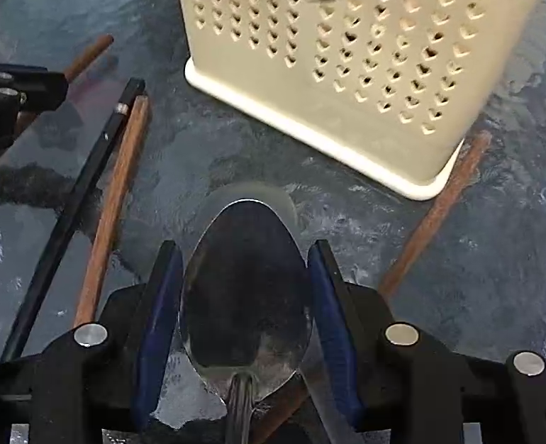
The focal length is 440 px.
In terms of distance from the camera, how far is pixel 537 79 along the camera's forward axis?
8.83 inches

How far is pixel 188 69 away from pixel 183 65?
0.045ft

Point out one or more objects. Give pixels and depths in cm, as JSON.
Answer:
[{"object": "metal spoon", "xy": [243, 297], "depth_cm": 11.8}]

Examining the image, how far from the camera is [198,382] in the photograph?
14.0 centimetres

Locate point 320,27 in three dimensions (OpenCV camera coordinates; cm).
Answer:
(1.7, -6.5, 13.6)

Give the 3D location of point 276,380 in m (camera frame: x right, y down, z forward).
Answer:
(0.001, 0.043, 0.114)

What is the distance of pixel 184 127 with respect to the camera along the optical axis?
191 mm

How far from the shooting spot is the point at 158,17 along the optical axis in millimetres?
232

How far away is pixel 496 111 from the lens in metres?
0.207

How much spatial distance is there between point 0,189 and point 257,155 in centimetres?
11.9

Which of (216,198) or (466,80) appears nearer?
(466,80)

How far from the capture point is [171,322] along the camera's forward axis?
4.10 inches

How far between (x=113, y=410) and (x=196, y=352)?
4.6 centimetres

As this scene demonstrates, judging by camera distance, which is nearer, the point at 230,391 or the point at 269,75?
the point at 230,391

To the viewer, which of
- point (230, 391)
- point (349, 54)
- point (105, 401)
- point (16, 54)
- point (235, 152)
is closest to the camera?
point (105, 401)

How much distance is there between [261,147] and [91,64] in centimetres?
10.8

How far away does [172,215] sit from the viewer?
0.170 meters

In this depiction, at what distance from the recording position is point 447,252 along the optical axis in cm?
16.7
